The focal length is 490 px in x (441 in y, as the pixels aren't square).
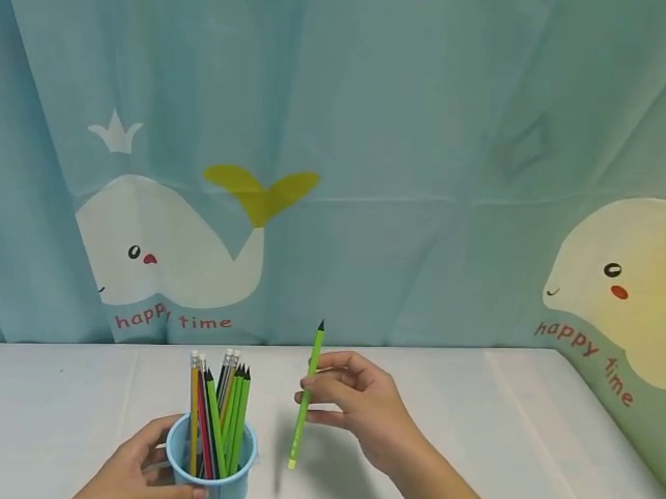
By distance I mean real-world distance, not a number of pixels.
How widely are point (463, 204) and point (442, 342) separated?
11.14 inches

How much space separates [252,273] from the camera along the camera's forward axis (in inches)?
23.49

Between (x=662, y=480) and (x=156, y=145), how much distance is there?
0.683 m

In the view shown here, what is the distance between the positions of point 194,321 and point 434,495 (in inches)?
14.52

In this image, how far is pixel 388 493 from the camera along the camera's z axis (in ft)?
1.774

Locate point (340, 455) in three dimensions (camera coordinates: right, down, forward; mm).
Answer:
(9, 266, 568)

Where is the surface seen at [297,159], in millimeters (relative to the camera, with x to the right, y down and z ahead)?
(-36, -98, 492)

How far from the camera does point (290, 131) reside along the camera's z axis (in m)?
0.473

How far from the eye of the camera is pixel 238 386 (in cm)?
47.1

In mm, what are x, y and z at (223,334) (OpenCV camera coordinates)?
(-153, 132, 669)

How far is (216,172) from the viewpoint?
19.53 inches

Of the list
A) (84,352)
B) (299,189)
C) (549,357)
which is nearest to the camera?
(299,189)

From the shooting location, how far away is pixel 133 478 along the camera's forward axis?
1.319ft

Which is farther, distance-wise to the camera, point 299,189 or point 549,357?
point 549,357

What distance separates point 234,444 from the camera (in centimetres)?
47.7

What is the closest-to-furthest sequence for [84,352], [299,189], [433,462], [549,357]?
[433,462], [299,189], [84,352], [549,357]

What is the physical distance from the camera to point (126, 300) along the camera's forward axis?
0.600 m

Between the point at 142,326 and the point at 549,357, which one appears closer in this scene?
the point at 142,326

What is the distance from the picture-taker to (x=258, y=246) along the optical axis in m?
0.565

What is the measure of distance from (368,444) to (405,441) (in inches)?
1.31

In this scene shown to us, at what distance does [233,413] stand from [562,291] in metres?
0.463

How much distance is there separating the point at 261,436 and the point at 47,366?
30.7 centimetres
